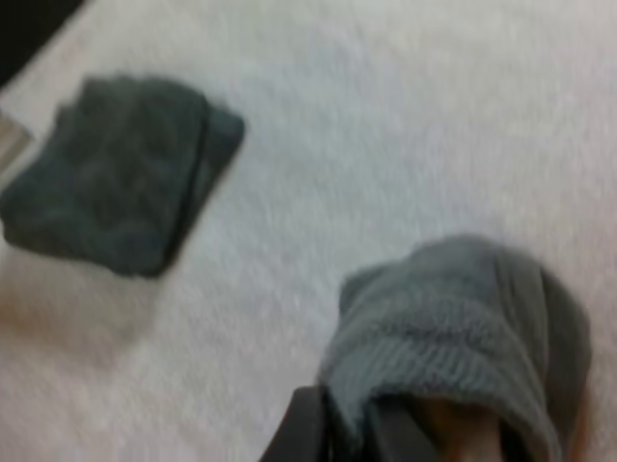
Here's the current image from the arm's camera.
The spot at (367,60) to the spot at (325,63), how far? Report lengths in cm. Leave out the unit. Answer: 3.4
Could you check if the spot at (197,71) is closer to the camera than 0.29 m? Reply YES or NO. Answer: NO
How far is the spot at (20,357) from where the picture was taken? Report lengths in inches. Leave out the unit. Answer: 17.6
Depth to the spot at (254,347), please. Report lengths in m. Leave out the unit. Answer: 0.414
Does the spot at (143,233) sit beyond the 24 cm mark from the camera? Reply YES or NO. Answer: YES
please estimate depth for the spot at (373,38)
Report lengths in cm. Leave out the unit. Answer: 46.3
